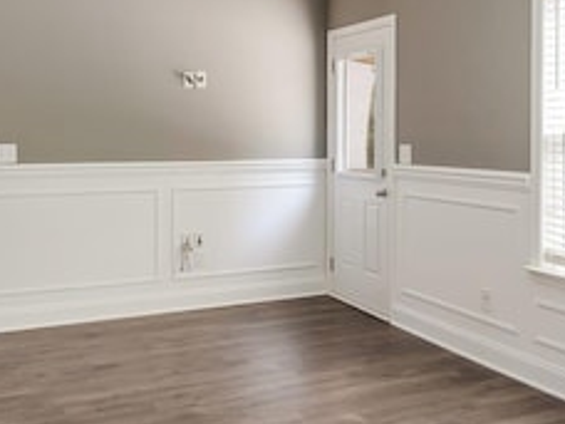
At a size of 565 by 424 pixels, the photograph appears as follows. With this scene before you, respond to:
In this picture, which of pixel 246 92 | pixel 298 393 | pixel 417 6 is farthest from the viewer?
pixel 246 92

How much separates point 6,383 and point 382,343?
219 cm

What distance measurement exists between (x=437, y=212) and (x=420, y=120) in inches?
24.2

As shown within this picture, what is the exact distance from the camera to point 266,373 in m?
4.04

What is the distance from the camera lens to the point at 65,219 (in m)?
4.96

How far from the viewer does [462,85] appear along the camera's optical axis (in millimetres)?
4193

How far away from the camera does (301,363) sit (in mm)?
4206

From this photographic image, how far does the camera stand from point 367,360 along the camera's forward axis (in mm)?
4245

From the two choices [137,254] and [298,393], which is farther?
[137,254]

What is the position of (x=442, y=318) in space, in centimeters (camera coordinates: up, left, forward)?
(-65, -100, 452)

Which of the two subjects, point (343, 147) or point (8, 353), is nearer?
point (8, 353)

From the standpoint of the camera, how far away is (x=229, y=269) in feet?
18.1

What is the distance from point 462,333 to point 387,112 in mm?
1578

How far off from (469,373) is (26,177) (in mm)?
3084

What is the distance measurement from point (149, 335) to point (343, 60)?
251 cm

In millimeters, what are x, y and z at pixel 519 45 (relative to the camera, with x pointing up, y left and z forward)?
(899, -1277, 3738)

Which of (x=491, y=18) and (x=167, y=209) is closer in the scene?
(x=491, y=18)

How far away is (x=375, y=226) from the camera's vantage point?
206 inches

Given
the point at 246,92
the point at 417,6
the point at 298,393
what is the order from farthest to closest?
the point at 246,92, the point at 417,6, the point at 298,393

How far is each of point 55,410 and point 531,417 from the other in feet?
7.38

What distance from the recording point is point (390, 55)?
4868mm

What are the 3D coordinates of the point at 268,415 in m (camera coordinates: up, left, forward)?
(-0.94, 0.06, 3.48)

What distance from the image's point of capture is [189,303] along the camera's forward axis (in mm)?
5388
